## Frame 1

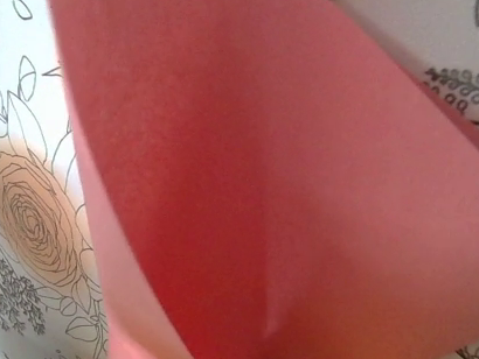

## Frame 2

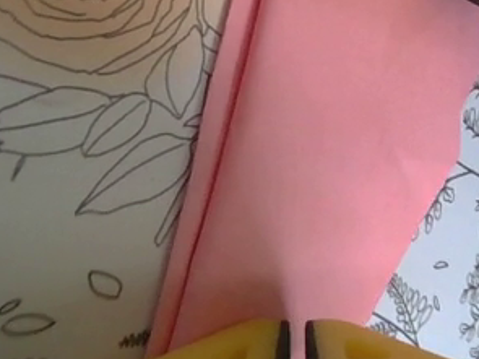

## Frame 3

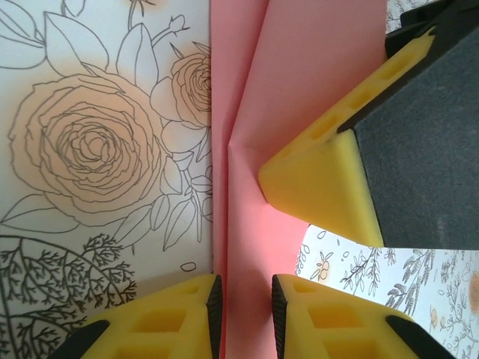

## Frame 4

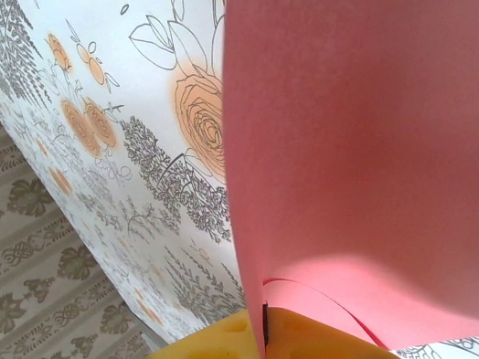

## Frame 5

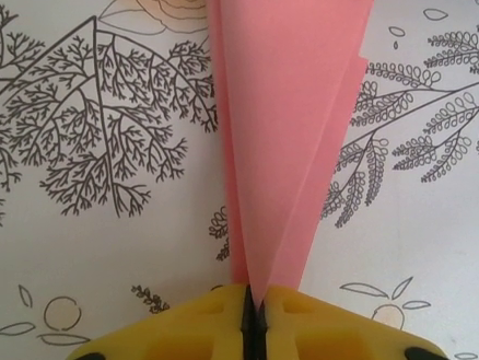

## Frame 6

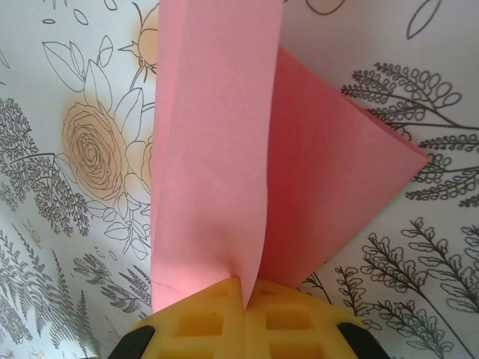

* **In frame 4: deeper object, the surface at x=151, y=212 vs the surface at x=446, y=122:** The surface at x=151, y=212
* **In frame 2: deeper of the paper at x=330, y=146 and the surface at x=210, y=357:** The paper at x=330, y=146
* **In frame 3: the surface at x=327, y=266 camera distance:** 14.1 cm
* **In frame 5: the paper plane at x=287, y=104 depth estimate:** 9.8 cm
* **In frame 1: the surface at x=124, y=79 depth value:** 7.9 cm
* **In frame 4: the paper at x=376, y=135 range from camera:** 7.0 cm
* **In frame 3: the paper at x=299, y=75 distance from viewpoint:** 11.1 cm
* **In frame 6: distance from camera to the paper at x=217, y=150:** 7.6 cm
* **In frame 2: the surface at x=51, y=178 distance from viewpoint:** 7.9 cm
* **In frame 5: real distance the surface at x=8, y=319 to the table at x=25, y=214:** 2.2 cm
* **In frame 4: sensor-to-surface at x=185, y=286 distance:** 25.6 cm
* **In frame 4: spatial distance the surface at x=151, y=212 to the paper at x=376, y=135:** 17.1 cm
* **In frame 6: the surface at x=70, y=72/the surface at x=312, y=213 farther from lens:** The surface at x=70, y=72
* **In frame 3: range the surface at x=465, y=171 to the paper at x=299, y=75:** 6.4 cm
